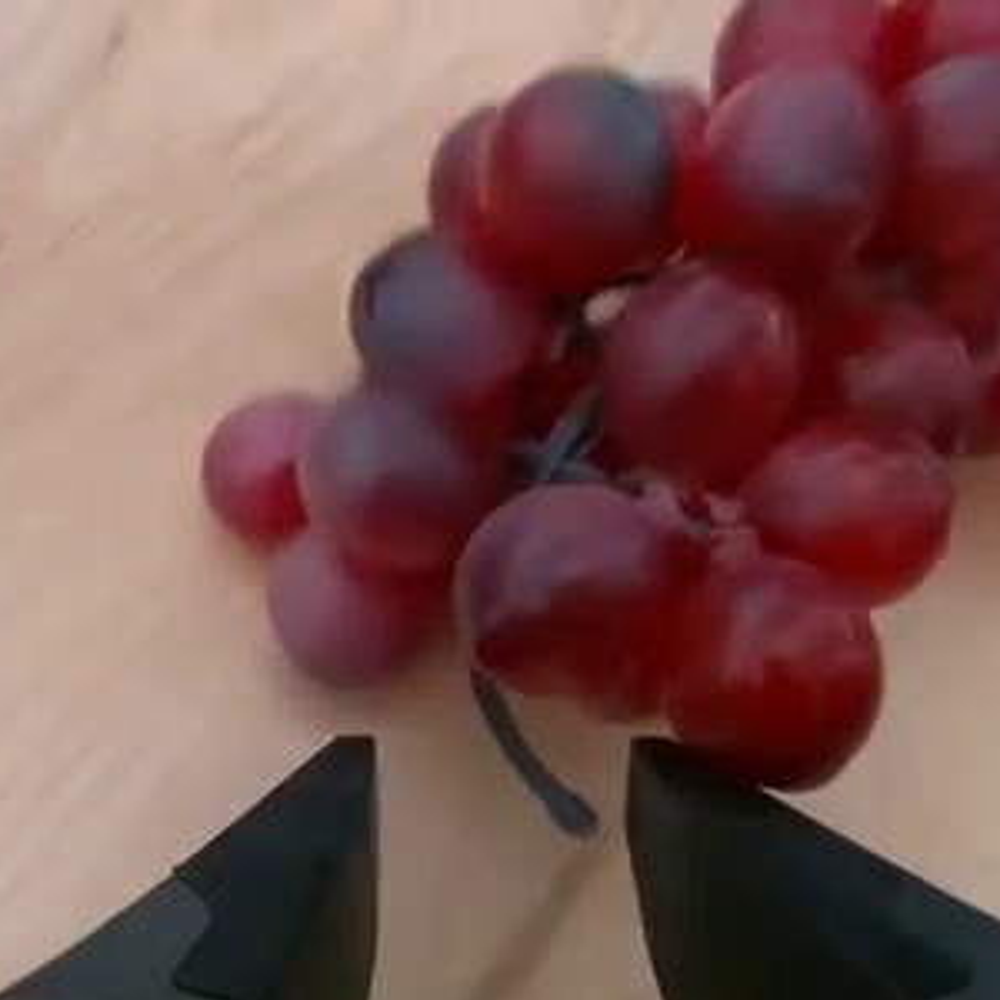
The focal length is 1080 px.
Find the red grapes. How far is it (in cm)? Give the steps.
Pixel: (758, 335)
Edge pixels: (556, 66), (878, 699)
Size in the image = √((878 − 556)² + (699 − 66)²) = 710 px
Real size ≈ 6.4 cm
Distance from the camera = focal length × real size ÷ size in the image = 1080 × 6.4 ÷ 710 = 9.7 cm
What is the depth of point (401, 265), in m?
0.105
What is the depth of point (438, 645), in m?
0.129
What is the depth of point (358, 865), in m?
0.090
